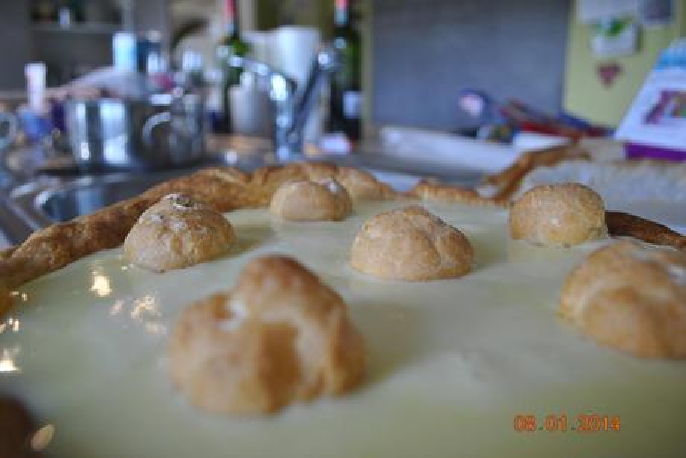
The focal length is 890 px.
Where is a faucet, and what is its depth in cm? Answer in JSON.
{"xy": [291, 97], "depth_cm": 138.3}
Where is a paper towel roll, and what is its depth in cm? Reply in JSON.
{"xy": [299, 64], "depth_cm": 161.9}
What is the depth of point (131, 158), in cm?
118.0
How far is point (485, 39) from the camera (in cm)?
205.7
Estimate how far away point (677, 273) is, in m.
0.56
